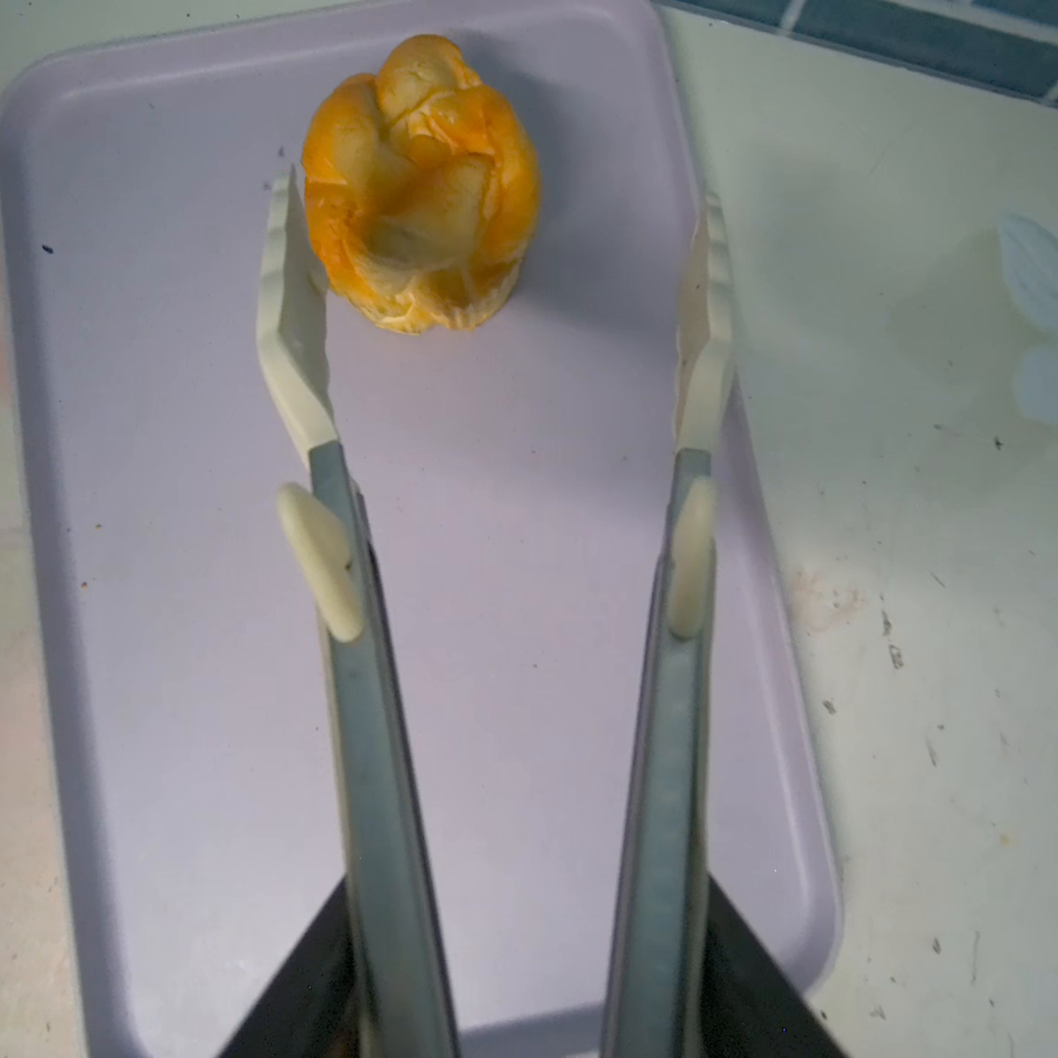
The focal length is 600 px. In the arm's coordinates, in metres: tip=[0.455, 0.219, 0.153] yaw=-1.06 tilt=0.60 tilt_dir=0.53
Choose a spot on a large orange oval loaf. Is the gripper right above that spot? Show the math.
Large orange oval loaf: pixel (416, 152)
Where the gripper would land: (512, 745)
Error right in the image ≈ -0.031 m
Error up in the image ≈ 0.185 m
Image right, in the arm's axes = (cos(yaw), sin(yaw)) = (cos(-1.06), sin(-1.06)) = (0.489, -0.872)
Image up, in the arm's axes = (-sin(yaw), cos(yaw)) = (0.872, 0.489)
Move = error right × image right + error up × image up = -0.031 × (0.489, -0.872) + 0.185 × (0.872, 0.489) = (0.146, 0.117) m
New position = tip + move = (0.455, 0.219) + (0.146, 0.117) = (0.601, 0.336) m
Distance to move = √(0.146² + 0.117²) = 0.187 m
Lined up (within 0.02 m)? 0.187 ≥ 0.02, so no
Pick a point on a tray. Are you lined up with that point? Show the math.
Tray: pixel (510, 424)
Where the gripper would land: (512, 745)
Error right in the image ≈ 0.000 m
Error up in the image ≈ 0.115 m
Image right, in the arm's axes = (cos(yaw), sin(yaw)) = (cos(-1.06), sin(-1.06)) = (0.489, -0.872)
Image up, in the arm's axes = (-sin(yaw), cos(yaw)) = (0.872, 0.489)
Move = error right × image right + error up × image up = 0.000 × (0.489, -0.872) + 0.115 × (0.872, 0.489) = (0.100, 0.056) m
New position = tip + move = (0.455, 0.219) + (0.100, 0.056) = (0.555, 0.275) m
Distance to move = √(0.100² + 0.056²) = 0.115 m
Lined up (within 0.02 m)? 0.115 ≥ 0.02, so no
